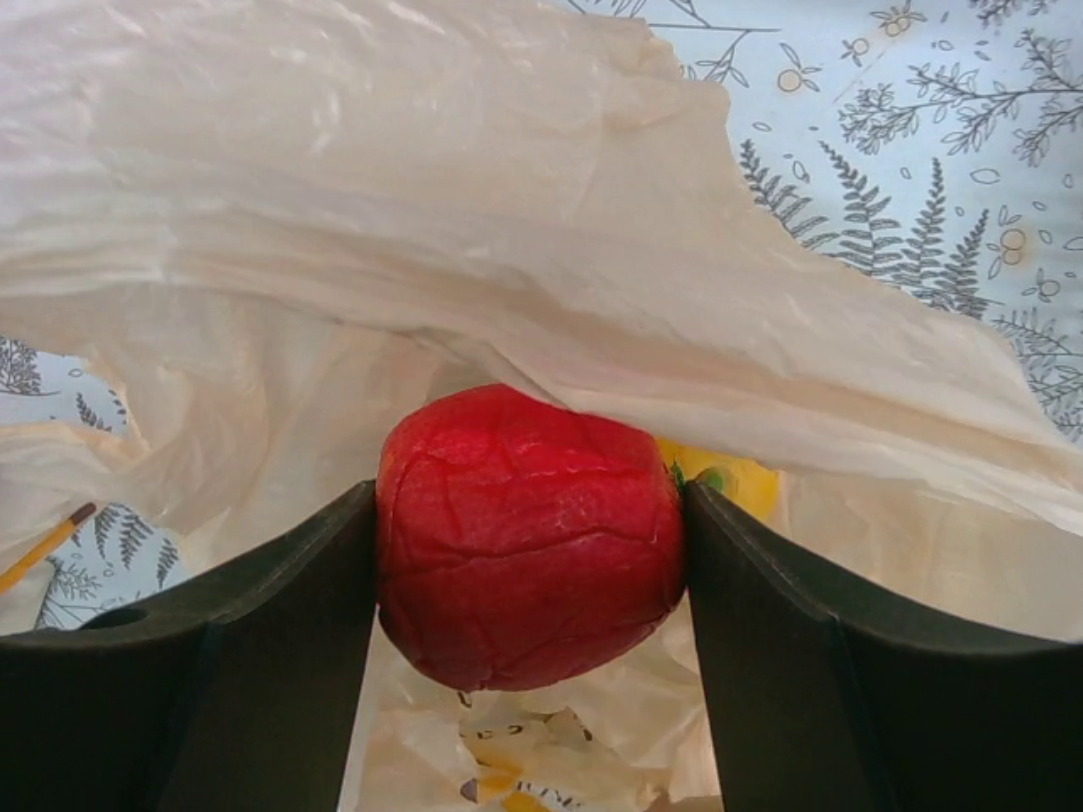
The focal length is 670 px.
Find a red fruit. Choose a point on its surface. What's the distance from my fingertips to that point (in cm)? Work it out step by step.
Where the fingertips would meet: at (535, 499), depth ~ 14.9 cm
Red fruit: at (527, 560), depth ~ 12.0 cm
Forward = object depth - fingertip depth = 12.0 - 14.9 = -2.9 cm
Right of the fingertips ~ -0.1 cm
Down from the fingertips ~ 0.8 cm
Distance = sqrt(forward**2 + right**2 + down**2) = sqrt((-2.9)**2 + (-0.1)**2 + 0.8**2) = 3.0 cm
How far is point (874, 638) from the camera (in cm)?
6.4
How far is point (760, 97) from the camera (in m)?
0.251
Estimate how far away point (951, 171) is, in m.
0.251
